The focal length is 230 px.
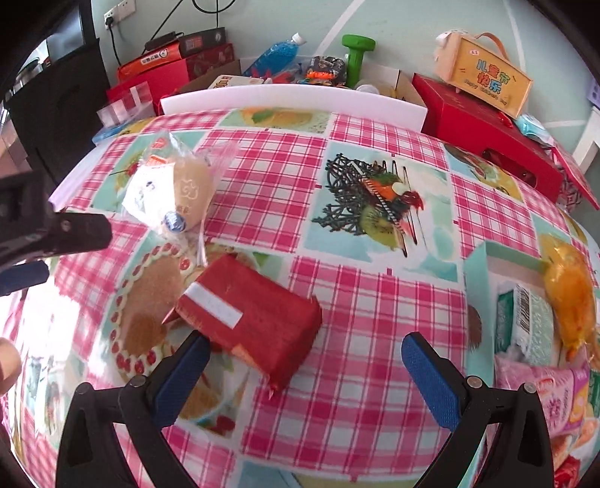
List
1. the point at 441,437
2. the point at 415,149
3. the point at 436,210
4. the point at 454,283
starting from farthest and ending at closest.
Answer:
1. the point at 415,149
2. the point at 436,210
3. the point at 454,283
4. the point at 441,437

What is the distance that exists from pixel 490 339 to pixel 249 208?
18.0cm

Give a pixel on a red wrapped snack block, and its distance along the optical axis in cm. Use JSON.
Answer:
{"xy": [251, 315], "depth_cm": 10.1}

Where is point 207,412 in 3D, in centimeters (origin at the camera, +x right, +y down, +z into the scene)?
(-5.2, 7.9, 9.7)

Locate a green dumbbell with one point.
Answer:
(356, 53)

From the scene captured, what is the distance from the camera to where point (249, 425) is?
0.095 meters

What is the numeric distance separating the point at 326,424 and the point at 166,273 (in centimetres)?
13.5

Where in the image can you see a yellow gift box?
[484,75]

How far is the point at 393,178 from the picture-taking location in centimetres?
17.7

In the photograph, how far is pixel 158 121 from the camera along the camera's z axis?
223 mm

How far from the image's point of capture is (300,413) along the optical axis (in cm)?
10.0

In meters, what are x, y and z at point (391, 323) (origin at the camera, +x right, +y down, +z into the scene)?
(0.051, 0.034, 0.126)

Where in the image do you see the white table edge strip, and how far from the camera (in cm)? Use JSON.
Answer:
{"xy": [293, 96], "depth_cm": 23.8}

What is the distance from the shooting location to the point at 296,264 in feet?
0.469

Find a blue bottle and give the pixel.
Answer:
(278, 56)

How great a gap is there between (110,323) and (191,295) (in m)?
0.085

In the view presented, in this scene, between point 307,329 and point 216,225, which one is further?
point 216,225

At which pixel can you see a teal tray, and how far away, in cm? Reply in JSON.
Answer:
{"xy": [476, 274], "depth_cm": 12.1}

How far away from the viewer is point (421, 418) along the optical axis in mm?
96

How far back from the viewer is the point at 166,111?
0.888 ft

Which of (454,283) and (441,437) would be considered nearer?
(441,437)

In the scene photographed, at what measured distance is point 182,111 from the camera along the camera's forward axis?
26.9cm

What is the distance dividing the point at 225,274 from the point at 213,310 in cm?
1.9
